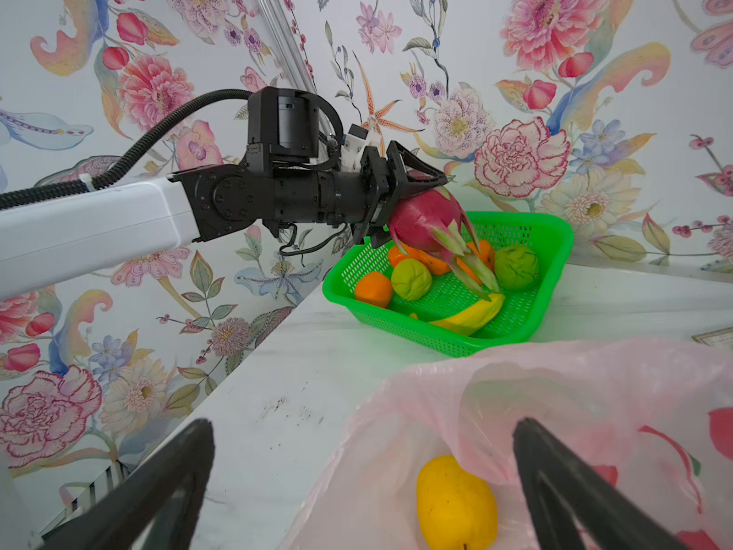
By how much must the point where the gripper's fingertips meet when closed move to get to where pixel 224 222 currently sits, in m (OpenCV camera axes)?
(-0.125, -0.091, 0.174)

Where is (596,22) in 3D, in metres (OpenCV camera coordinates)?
(0.282, -0.290, 0.370)

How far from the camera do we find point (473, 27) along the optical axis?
452 millimetres

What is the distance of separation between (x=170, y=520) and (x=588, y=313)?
0.517 meters

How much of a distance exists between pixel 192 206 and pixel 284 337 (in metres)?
0.459

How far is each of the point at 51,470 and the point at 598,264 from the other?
0.989 metres

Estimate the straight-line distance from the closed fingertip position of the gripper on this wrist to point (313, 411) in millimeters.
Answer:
445

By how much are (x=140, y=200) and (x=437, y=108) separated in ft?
1.676

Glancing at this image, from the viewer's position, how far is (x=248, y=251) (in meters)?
0.707

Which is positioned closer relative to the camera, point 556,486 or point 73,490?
point 556,486

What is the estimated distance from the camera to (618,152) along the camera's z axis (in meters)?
0.440

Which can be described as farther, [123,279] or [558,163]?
[123,279]

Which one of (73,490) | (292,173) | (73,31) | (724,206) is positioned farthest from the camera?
(73,490)

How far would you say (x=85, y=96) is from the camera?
47.4cm

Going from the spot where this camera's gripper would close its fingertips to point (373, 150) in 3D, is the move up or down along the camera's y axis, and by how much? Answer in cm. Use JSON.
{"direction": "up", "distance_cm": 18.0}

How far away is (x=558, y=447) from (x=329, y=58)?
750 millimetres

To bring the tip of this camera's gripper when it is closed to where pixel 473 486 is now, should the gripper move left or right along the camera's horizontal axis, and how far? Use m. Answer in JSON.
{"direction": "right", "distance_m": 0.101}

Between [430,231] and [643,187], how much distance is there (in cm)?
33.6

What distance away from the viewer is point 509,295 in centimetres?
51.9

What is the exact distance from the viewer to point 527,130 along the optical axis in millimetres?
494

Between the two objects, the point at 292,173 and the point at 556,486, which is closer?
the point at 556,486

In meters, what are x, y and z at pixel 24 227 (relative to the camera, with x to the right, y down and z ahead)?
(-0.227, -0.030, 0.196)

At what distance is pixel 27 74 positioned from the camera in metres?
0.427

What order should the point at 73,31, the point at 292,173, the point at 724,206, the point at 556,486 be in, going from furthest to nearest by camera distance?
the point at 73,31
the point at 724,206
the point at 292,173
the point at 556,486

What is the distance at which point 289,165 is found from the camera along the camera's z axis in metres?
0.323

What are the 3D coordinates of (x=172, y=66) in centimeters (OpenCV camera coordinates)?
(-36.2, -36.3, 54.6)

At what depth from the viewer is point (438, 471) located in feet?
1.022
